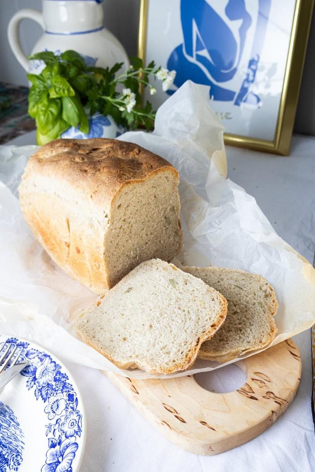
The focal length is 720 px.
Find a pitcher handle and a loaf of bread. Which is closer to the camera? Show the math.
Pitcher handle: pixel (16, 32), depth ≈ 95.4 cm
Loaf of bread: pixel (101, 207), depth ≈ 68.7 cm
Comparison: 68.7 < 95.4
Answer: loaf of bread
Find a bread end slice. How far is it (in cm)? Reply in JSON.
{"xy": [154, 318], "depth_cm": 65.7}
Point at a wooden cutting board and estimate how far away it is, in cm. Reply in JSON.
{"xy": [217, 410], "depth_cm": 60.9}
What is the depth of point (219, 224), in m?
0.774
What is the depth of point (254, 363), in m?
0.646
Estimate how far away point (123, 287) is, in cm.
70.4
